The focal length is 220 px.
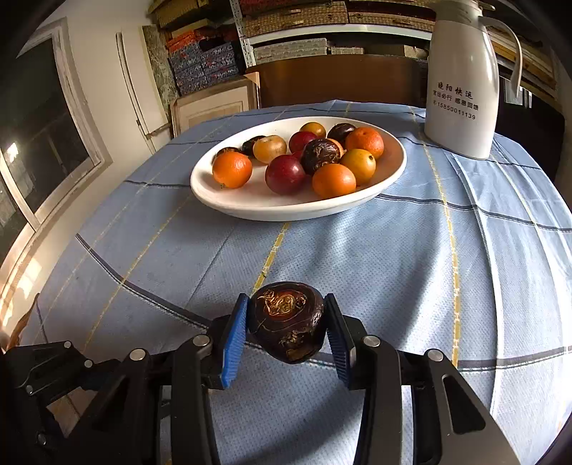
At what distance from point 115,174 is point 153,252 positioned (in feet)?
3.949

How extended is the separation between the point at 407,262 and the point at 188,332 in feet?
0.580

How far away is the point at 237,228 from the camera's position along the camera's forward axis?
21.3 centimetres

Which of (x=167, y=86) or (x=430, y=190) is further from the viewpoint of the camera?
(x=167, y=86)

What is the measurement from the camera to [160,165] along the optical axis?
397 millimetres

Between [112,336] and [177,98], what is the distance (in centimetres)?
149.7

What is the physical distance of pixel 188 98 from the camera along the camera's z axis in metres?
1.057

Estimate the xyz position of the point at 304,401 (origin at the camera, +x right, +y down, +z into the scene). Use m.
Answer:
(0.010, 0.092, 0.104)

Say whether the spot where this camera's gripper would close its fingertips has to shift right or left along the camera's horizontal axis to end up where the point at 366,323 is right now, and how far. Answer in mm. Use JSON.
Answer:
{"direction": "right", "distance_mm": 51}

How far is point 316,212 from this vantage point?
16.6cm

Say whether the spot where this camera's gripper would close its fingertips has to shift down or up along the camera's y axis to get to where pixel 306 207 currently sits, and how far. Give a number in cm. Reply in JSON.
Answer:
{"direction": "up", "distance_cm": 6.3}

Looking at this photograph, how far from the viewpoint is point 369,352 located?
7.3 centimetres

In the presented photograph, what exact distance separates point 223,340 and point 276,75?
48.49 inches

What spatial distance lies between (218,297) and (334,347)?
0.105 metres

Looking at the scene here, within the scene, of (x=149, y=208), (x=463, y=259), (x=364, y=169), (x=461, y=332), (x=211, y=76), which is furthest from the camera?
(x=211, y=76)

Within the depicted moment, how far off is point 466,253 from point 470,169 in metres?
0.182

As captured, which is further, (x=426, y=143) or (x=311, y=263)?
(x=426, y=143)

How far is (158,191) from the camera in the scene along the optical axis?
12.42 inches

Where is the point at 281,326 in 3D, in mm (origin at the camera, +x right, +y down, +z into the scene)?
(-3, 39, 99)

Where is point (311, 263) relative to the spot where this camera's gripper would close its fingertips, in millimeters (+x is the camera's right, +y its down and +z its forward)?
(18, -21, 40)

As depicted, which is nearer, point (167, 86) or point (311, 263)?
point (311, 263)

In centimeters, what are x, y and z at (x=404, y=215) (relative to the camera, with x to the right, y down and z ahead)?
(11.1, -2.6, 18.7)

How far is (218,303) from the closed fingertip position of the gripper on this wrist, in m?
0.064

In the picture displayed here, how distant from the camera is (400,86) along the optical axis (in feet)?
2.443

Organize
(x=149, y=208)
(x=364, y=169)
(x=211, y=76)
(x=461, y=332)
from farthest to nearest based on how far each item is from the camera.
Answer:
(x=211, y=76) > (x=149, y=208) > (x=364, y=169) > (x=461, y=332)

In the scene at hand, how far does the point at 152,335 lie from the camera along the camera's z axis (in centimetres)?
14.6

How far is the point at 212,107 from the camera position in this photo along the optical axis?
105.1 cm
